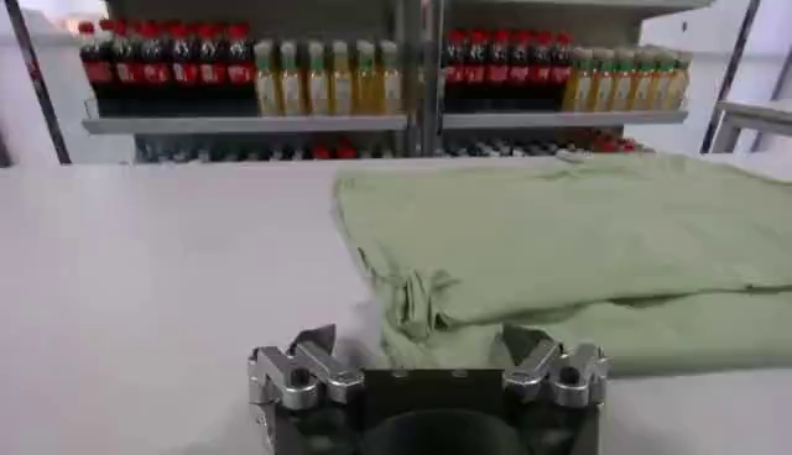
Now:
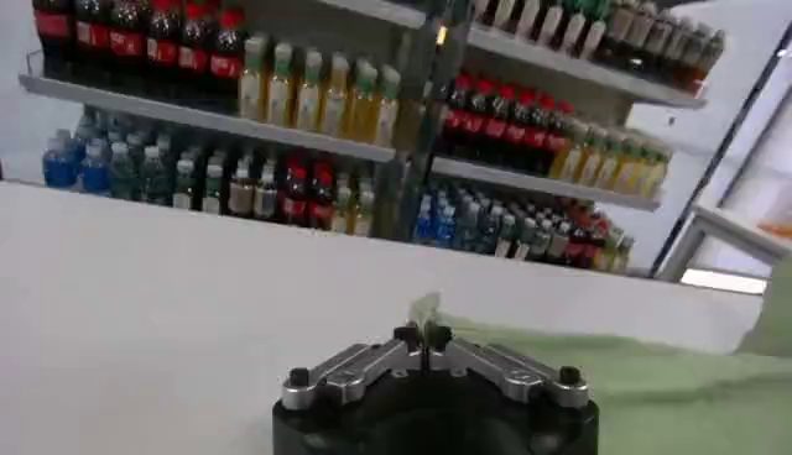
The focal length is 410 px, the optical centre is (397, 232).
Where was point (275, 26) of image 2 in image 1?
[278, 31]
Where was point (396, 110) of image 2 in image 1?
[400, 79]
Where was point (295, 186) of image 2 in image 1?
hidden
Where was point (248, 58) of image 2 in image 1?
[258, 62]
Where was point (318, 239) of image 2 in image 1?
[331, 167]
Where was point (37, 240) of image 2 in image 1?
[120, 191]
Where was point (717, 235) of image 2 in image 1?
[752, 126]
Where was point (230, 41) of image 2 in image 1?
[241, 50]
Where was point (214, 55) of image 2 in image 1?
[230, 65]
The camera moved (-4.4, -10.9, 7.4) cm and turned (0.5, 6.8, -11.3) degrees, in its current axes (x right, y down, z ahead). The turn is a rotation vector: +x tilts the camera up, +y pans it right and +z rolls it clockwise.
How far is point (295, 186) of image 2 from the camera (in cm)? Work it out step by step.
Same point in image 1: hidden, so can't triangulate
Depth ≈ 116.3 cm
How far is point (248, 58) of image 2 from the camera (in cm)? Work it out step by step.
Same point in image 1: (258, 62)
Lens distortion: small
With the camera's turn undone = (258, 62) rotated by (-0.5, -6.8, 11.3) degrees = (240, 29)
Parallax in y = 29 - 58 = -29 px
Pixels from centre = 29 - 232 = -203 px
Depth = (focal length × move down - pixels from centre × move ahead) / parallax = (410 × (-10.9) - (-203) × 7.4) / (-29) = (-4469 - (-1502.2)) / (-29) = -2966.8 / (-29) = 102.3 cm
